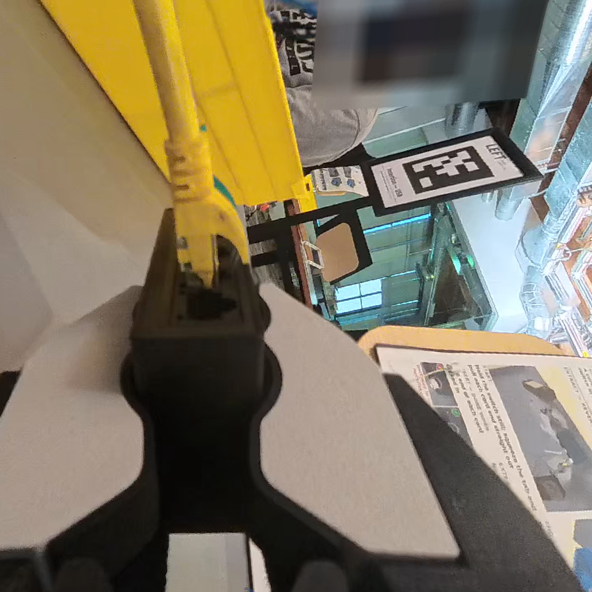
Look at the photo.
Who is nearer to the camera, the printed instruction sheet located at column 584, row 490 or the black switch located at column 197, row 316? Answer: black switch
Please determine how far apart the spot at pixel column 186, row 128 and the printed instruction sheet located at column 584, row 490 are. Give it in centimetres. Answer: 46.3
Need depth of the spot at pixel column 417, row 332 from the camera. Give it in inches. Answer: 18.0
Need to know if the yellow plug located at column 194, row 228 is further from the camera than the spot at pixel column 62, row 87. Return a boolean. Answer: False
